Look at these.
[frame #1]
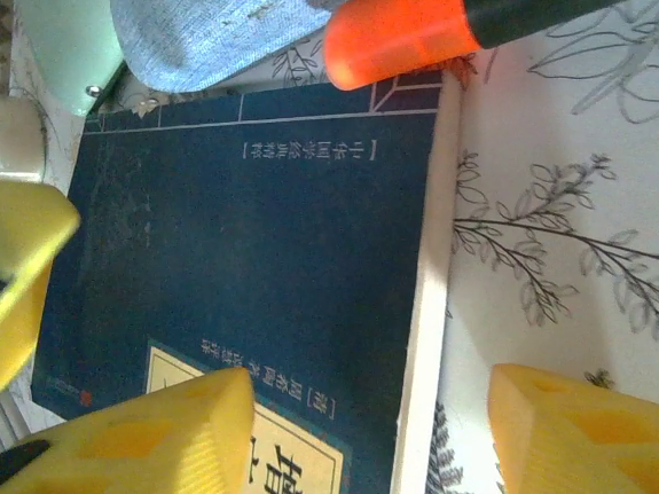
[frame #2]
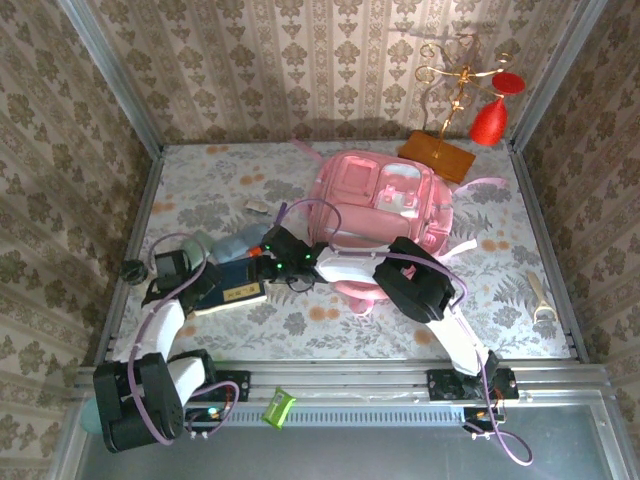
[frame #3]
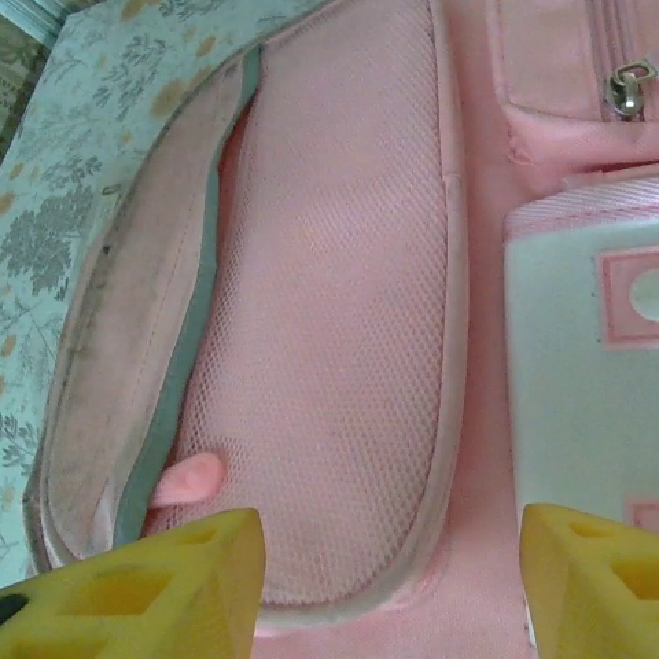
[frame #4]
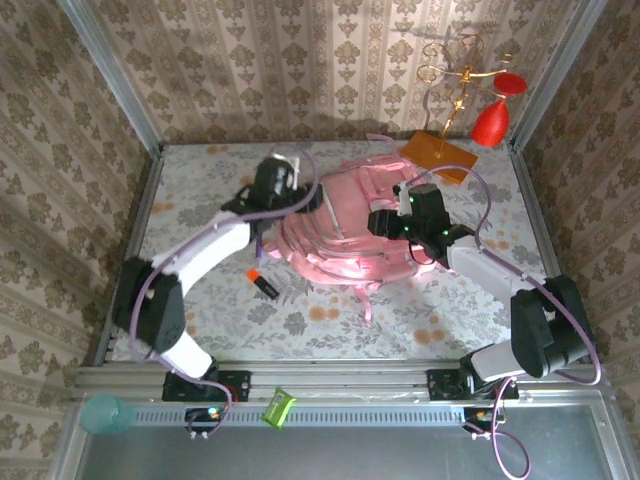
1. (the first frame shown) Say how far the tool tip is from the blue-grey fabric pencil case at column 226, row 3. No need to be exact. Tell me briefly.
The blue-grey fabric pencil case at column 226, row 3 lies roughly 4 inches from the fingertips.
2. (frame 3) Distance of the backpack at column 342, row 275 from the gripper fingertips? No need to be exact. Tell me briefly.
From the fingertips, the distance to the backpack at column 342, row 275 comes to 3 inches.
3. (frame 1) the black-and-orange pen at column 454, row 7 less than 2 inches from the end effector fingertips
No
